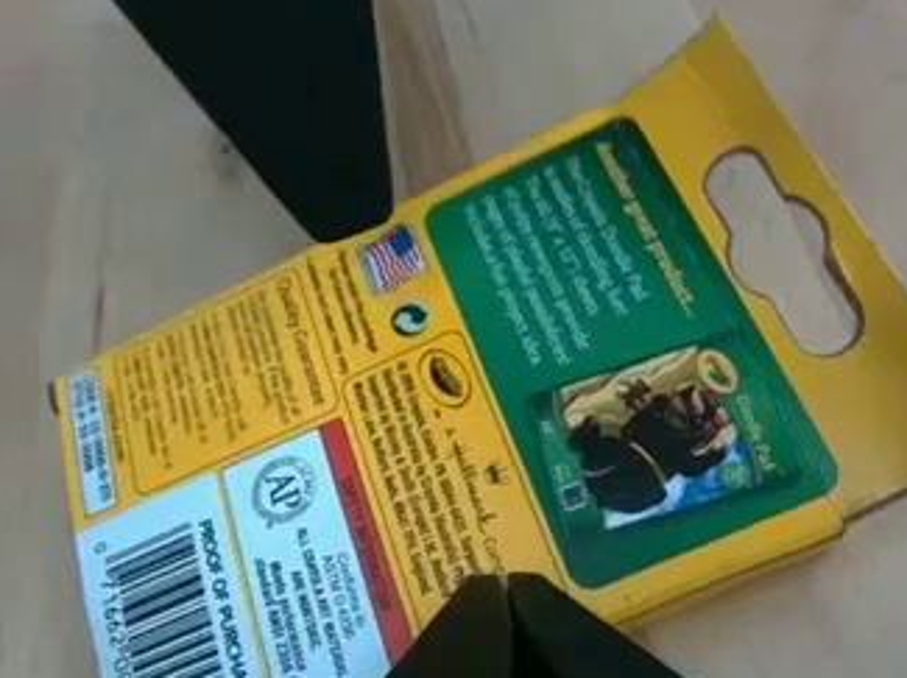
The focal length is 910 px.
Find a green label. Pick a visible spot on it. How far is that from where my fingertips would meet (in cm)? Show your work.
Where the fingertips would meet: at (524, 626), depth ≈ 10.9 cm
Green label: at (567, 325), depth ≈ 12.0 cm
Forward = object depth − fingertip depth = 12.0 − 10.9 = 1.1 cm
Right of the fingertips ≈ 0.7 cm
Down from the fingertips ≈ -3.8 cm
Distance = √(forward² + right² + down²) = √(1.1² + 0.7² + (-3.8)²) = 4.0 cm
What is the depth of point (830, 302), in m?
0.109
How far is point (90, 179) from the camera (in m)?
0.182
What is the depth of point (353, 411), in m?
0.125
